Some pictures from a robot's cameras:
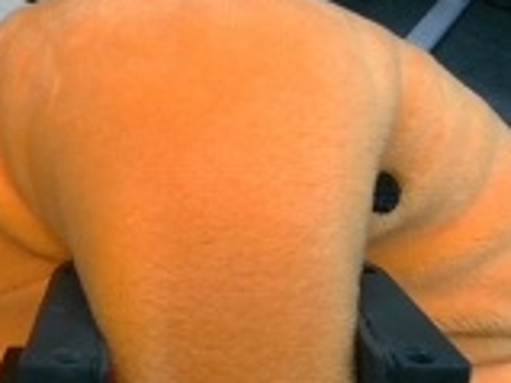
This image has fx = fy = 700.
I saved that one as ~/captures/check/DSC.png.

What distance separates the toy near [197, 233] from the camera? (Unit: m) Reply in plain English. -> From where the picture was taken, the toy near [197, 233] is about 0.078 meters away.
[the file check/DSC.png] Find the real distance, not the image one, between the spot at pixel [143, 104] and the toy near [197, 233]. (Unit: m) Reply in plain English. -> The actual distance between the spot at pixel [143, 104] and the toy near [197, 233] is close to 0.017 meters.
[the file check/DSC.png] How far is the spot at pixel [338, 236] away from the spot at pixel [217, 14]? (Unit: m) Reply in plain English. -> The spot at pixel [217, 14] lies at a distance from the spot at pixel [338, 236] of about 0.031 meters.
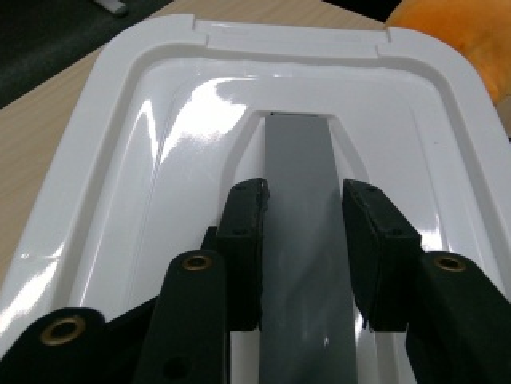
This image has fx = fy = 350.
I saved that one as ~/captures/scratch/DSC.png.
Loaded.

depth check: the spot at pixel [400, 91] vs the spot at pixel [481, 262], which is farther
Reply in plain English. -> Between the spot at pixel [400, 91] and the spot at pixel [481, 262], the greater distance from the camera belongs to the spot at pixel [400, 91].
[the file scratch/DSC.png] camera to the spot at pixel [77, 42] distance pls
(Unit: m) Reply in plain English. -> Along the camera's viewing axis, the spot at pixel [77, 42] is 1.522 meters out.
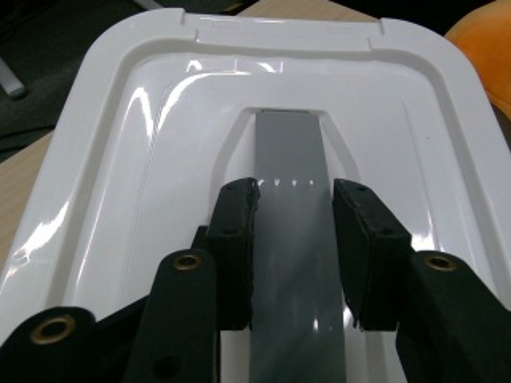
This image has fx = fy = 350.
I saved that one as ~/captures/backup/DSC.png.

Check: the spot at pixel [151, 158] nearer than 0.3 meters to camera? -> Yep.
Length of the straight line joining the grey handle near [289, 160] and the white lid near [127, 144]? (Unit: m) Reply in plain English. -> The Euclidean distance from the grey handle near [289, 160] to the white lid near [127, 144] measures 0.065 meters.
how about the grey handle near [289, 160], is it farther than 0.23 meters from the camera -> Nope.
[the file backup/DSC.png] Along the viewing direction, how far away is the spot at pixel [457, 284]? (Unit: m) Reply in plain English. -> The z-distance from the camera to the spot at pixel [457, 284] is 0.063 meters.
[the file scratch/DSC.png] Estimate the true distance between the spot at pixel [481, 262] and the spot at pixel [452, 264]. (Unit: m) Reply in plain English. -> Taking depth into account, the spot at pixel [481, 262] and the spot at pixel [452, 264] are 0.045 meters apart.
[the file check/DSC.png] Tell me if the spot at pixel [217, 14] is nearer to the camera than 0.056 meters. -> Nope.
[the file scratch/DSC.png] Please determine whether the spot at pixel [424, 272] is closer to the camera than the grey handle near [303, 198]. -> Yep.
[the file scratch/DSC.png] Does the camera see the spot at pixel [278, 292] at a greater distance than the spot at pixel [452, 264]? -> Yep.
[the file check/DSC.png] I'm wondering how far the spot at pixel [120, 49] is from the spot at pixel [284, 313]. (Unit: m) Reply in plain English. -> Straight-line distance, the spot at pixel [284, 313] to the spot at pixel [120, 49]: 0.037 meters.
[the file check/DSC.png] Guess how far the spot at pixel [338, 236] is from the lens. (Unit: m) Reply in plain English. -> From where the picture was taken, the spot at pixel [338, 236] is about 0.082 meters away.
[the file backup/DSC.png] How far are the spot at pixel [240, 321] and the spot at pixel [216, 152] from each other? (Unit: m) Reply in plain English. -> The real-world distance between the spot at pixel [240, 321] and the spot at pixel [216, 152] is approximately 0.071 meters.
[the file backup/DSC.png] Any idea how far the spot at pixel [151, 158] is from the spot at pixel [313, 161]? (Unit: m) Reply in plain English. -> As the crow flies, the spot at pixel [151, 158] to the spot at pixel [313, 161] is 0.061 meters.
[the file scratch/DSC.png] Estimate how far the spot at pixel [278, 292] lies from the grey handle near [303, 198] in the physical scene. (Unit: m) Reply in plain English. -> Straight-line distance, the grey handle near [303, 198] to the spot at pixel [278, 292]: 0.030 meters.
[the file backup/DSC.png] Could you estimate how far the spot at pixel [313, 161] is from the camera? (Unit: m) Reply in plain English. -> The depth of the spot at pixel [313, 161] is 0.117 meters.
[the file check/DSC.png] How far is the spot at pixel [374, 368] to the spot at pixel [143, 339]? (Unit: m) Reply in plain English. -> The direct distance between the spot at pixel [374, 368] and the spot at pixel [143, 339] works out to 0.025 meters.
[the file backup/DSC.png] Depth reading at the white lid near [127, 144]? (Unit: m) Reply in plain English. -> The estimated depth of the white lid near [127, 144] from the camera is 0.136 meters.
